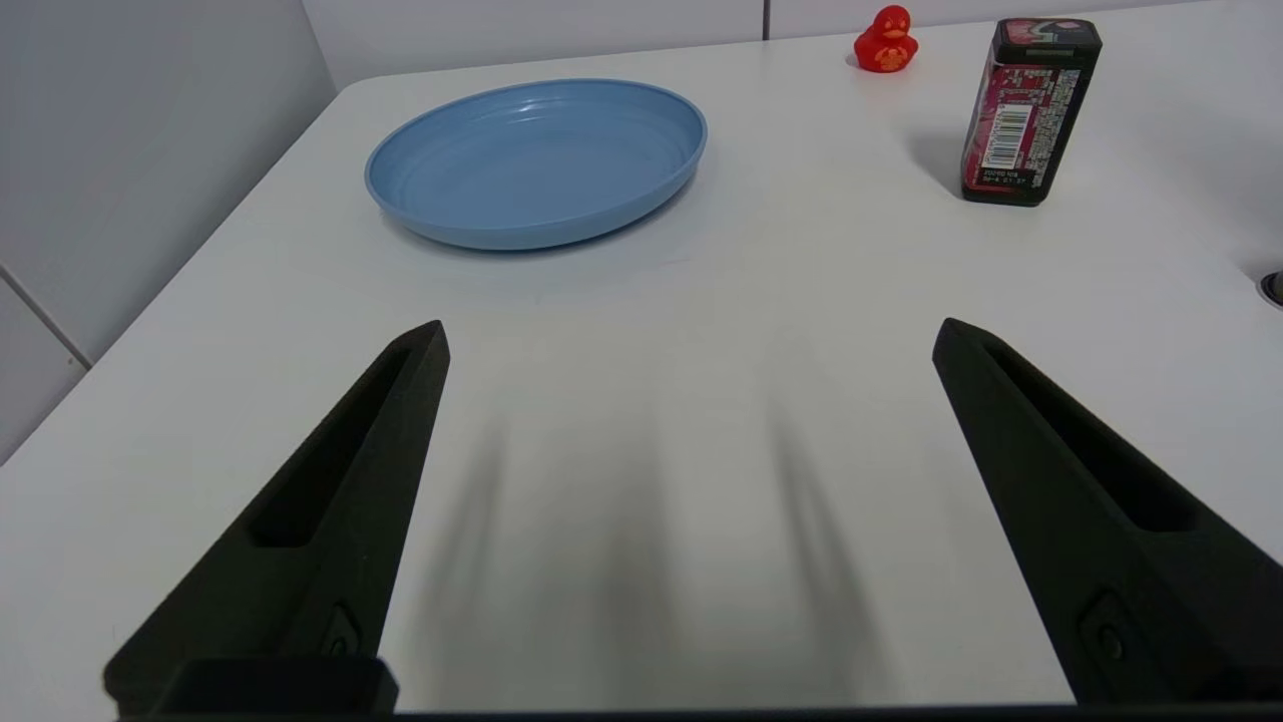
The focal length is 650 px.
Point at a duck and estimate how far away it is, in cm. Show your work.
Position in the image: (886, 40)
Edges: (853, 50), (909, 34)
Apparent size = √((909 - 853)² + (50 - 34)²) = 58 px
Physical size ≈ 4.1 cm
Distance from the camera = focal length · physical size / apparent size = 650 · 4.1 / 58 = 45.9 cm
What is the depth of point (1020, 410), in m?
0.095
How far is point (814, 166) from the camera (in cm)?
38.8
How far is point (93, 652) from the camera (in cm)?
19.4
